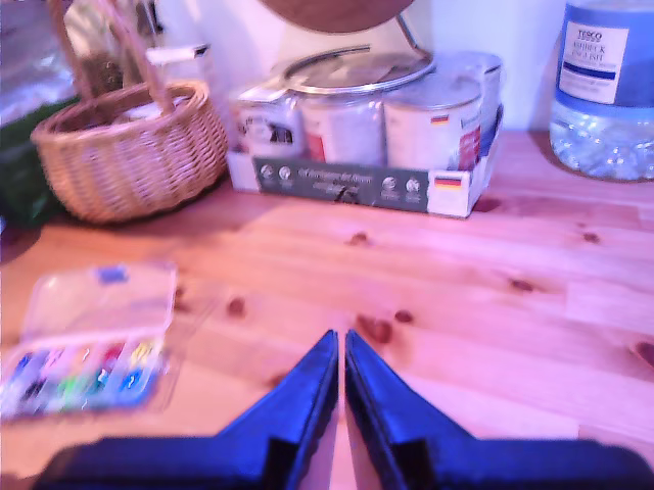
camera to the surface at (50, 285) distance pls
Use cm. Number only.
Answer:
46.3
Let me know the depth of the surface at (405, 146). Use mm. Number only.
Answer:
478
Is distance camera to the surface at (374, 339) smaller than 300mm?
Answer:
no
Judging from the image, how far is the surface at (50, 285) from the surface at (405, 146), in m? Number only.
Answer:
0.384
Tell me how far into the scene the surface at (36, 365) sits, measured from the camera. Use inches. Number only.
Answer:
14.6
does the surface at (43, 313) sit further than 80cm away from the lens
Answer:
no
